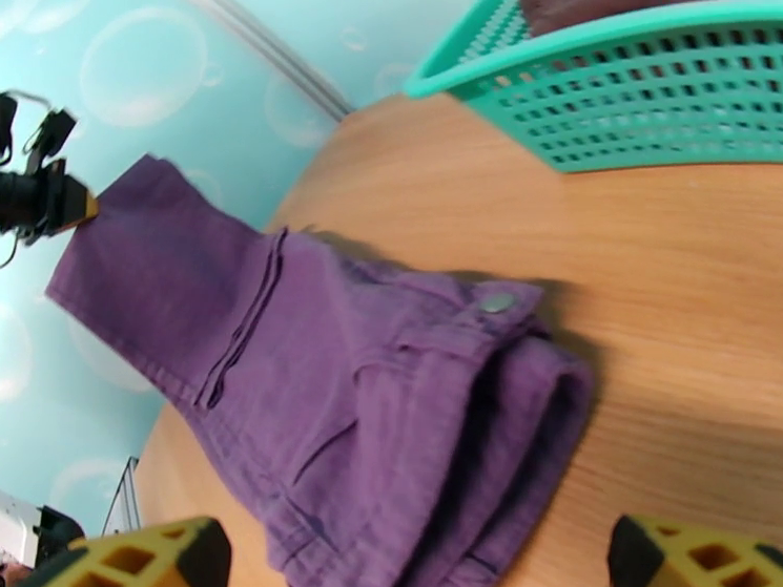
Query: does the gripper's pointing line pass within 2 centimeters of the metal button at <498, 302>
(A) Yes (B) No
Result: B
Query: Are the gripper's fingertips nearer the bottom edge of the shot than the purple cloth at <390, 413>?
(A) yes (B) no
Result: A
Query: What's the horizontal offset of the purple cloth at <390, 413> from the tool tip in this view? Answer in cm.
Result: 1.5 centimeters to the left
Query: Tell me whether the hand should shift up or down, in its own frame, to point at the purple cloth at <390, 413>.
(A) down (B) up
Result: A
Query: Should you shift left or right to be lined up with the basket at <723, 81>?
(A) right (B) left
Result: A
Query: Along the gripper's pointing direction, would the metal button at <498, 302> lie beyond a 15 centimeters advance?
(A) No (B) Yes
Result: A
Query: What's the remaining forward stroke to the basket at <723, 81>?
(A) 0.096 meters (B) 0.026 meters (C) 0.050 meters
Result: A
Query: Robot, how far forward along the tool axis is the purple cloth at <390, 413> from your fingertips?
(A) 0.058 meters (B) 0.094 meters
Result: B
